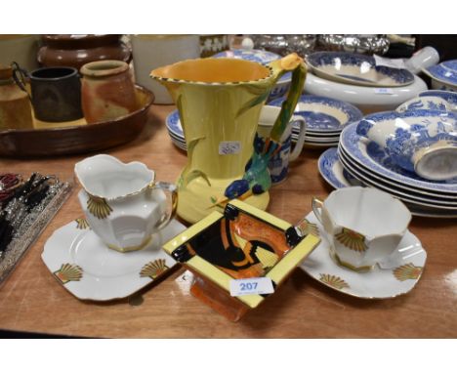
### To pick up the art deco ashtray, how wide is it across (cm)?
11.2cm.

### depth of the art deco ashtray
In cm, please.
65.0cm.

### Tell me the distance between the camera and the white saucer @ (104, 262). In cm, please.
66.0cm.

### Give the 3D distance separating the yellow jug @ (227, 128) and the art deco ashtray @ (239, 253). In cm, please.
13.9cm.

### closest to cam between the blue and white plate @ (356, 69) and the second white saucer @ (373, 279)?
The second white saucer.

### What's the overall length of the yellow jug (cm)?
18.1cm.

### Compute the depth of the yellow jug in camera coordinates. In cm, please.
67.5cm.

